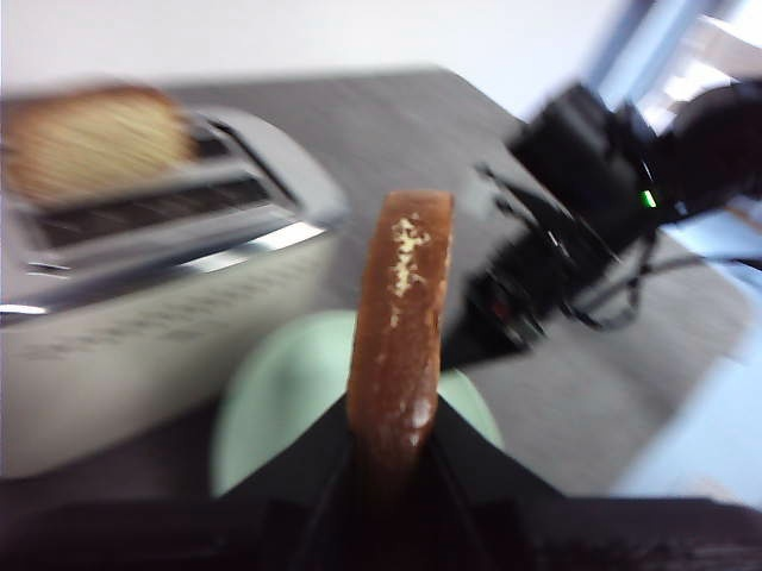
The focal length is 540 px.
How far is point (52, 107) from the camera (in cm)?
31.1
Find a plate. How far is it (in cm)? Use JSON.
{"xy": [274, 405], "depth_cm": 39.5}
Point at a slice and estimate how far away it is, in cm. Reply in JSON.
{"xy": [89, 143], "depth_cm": 33.1}
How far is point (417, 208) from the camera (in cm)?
11.1
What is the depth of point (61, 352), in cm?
28.6
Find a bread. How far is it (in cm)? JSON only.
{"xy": [398, 309], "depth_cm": 9.9}
